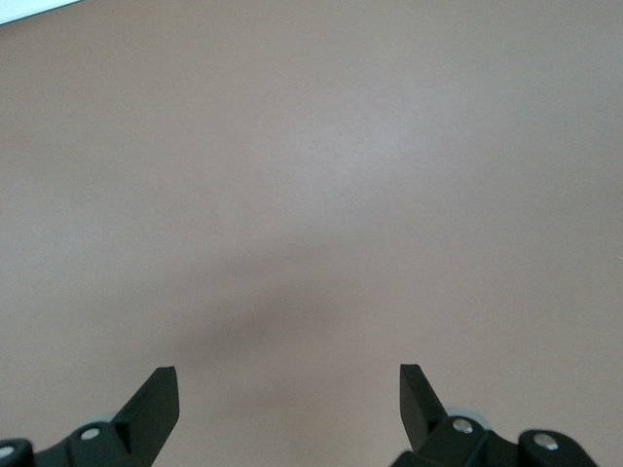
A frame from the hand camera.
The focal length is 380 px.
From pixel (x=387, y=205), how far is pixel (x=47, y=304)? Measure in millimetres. 556 mm.
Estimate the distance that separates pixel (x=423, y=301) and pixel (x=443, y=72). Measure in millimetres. 341 mm.
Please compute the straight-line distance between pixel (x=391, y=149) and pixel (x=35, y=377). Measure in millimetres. 672 mm.
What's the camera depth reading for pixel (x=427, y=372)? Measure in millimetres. 592 mm.
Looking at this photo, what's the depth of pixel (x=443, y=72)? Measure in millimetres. 544 mm.
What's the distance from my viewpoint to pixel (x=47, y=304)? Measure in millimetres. 592 mm.
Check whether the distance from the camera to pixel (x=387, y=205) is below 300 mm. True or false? False.
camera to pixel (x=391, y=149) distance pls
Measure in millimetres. 558 mm.
